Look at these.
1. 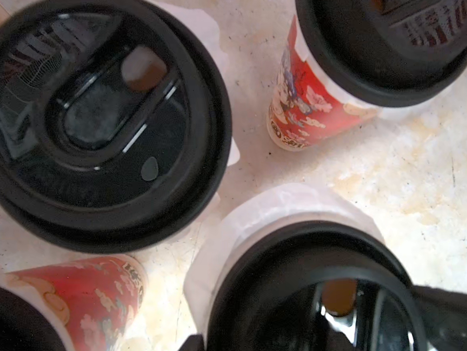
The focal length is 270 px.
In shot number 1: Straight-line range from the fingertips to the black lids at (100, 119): 9.2 centimetres.
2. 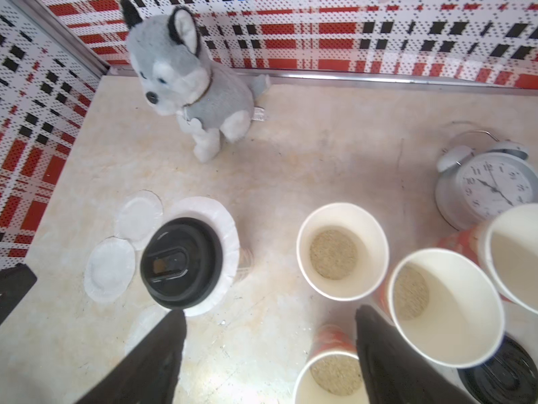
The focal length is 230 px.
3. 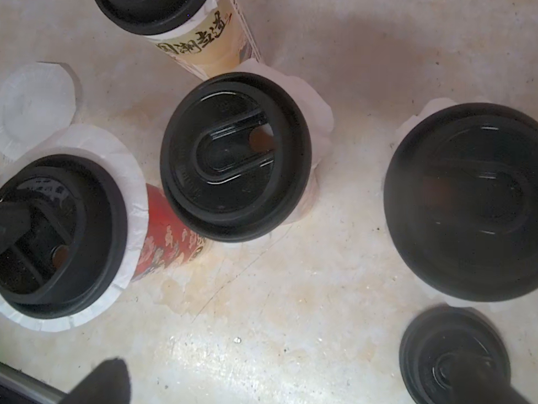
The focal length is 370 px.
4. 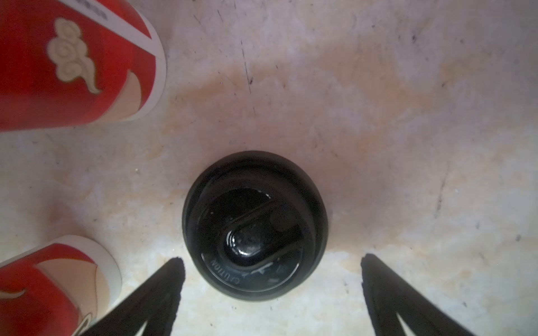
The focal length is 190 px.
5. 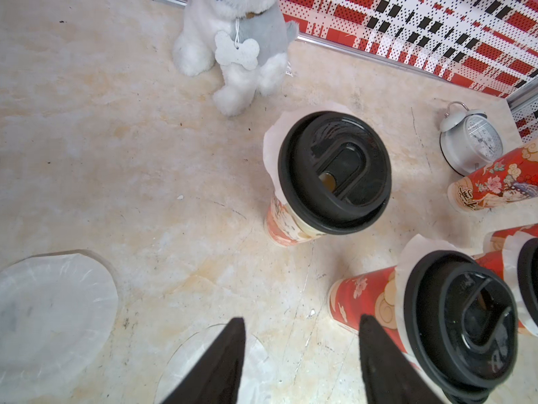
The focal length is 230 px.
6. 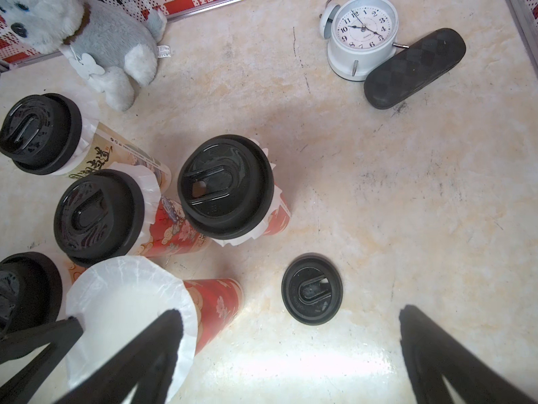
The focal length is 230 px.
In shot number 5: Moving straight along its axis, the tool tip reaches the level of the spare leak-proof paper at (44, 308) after 9.1 centimetres.
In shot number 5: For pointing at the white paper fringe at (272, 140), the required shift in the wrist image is up.
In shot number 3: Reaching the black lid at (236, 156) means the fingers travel 2.8 centimetres to the left, 0.9 centimetres up and 12.0 centimetres forward.
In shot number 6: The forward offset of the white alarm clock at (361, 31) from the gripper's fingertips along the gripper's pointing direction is 37.7 centimetres.
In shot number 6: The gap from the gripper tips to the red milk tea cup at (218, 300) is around 20.0 centimetres.
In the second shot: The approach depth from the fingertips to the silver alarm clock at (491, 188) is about 23.1 centimetres.
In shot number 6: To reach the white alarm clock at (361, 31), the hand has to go right.
